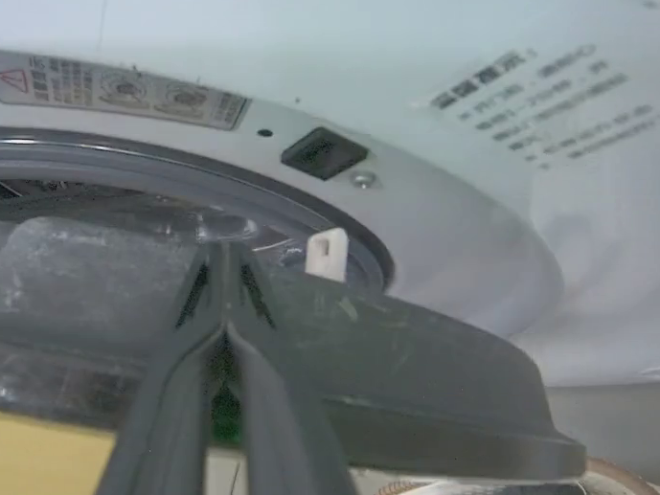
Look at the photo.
* **the spot at pixel (349, 4) depth (inches):** 3.2
* **spatial distance the spot at pixel (412, 285) to the spot at pixel (84, 126) (inches):** 7.3
* **the spot at pixel (120, 112) camera distance (inches):** 5.3
* **the spot at pixel (102, 173) z-depth (inches):** 6.5
* **the spot at pixel (369, 200) observed depth (inches):** 7.6
